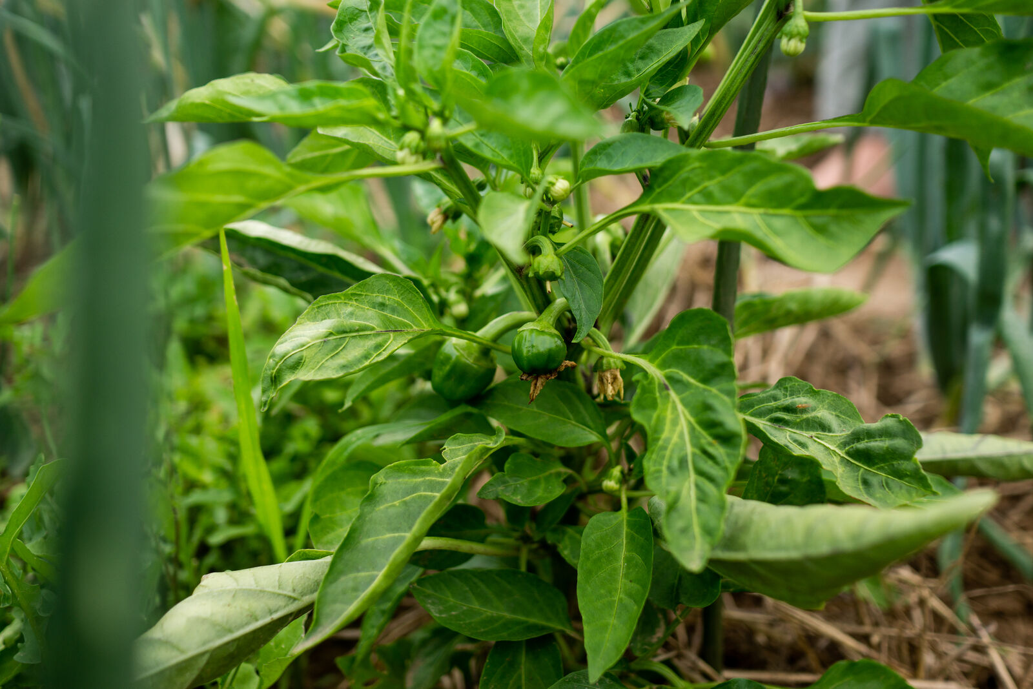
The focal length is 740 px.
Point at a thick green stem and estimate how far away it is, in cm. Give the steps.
Position in the image: (629, 268)
Endpoints: (599, 329), (653, 216)
Apparent size = √((653 - 599)² + (329 - 216)²) = 125 px
True size ≈ 6.1 cm
Depth = focal length · true size / apparent size = 740 · 6.1 / 125 = 36.1 cm
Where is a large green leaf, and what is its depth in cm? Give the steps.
Position in the image: (764, 206)
Endpoints: (650, 186), (877, 229)
Apparent size = √((877 - 650)² + (229 - 186)²) = 231 px
True size ≈ 8.5 cm
Depth = focal length · true size / apparent size = 740 · 8.5 / 231 = 27.2 cm
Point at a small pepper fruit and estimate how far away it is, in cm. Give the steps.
Position in the image: (540, 342)
Endpoints: (528, 373), (559, 299)
Apparent size = √((559 - 528)² + (373 - 299)²) = 80 px
True size ≈ 3.5 cm
Depth = focal length · true size / apparent size = 740 · 3.5 / 80 = 32.4 cm
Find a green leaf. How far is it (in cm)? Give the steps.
Position in the image: (250, 418)
Endpoints: (219, 234), (281, 560)
Apparent size = √((281 - 219)² + (560 - 234)²) = 332 px
True size ≈ 17.3 cm
Depth = focal length · true size / apparent size = 740 · 17.3 / 332 = 38.6 cm
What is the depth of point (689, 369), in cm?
29.8
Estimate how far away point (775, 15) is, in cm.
31.9
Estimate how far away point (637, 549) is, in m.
0.316
